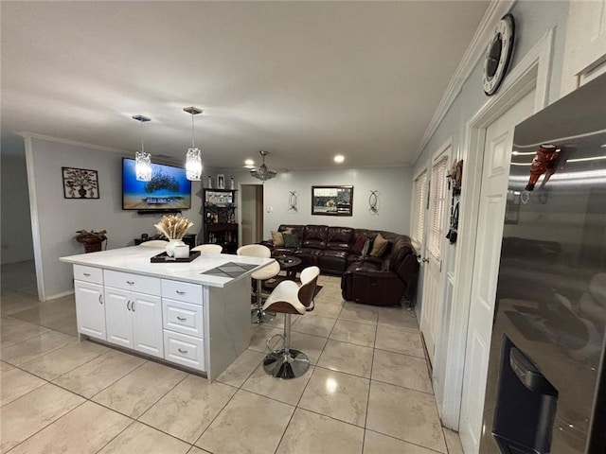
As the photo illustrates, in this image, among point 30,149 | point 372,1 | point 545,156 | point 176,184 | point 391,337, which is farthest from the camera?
point 176,184

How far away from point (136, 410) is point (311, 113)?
290cm

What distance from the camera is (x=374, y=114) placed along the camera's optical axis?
8.35 ft

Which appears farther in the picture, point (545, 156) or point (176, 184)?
point (176, 184)

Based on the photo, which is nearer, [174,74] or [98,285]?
[174,74]

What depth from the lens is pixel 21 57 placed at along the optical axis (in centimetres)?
160

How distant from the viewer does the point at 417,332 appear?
3035mm

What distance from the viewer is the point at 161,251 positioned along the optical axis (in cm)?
313

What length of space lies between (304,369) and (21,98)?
3.57m

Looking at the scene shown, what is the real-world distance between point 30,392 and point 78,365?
35cm

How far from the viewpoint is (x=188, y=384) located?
2115mm

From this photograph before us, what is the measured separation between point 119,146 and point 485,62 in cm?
508

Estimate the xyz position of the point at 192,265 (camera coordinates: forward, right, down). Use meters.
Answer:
(2.47, -1.09, 0.38)

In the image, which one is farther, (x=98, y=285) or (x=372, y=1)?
(x=98, y=285)

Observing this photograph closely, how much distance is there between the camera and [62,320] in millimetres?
3184

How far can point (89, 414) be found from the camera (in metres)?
1.79

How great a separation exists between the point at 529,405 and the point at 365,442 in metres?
1.35

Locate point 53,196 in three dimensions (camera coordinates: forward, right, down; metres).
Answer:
(3.75, -3.74, -0.46)

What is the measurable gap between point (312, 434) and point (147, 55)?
8.78 ft

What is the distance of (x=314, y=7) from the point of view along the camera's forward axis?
1155mm

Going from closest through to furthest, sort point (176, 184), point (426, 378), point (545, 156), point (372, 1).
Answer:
point (545, 156) → point (372, 1) → point (426, 378) → point (176, 184)

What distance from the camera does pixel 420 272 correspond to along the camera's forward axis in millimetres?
3410

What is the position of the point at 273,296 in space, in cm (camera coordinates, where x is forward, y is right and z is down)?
(231, -27, 64)
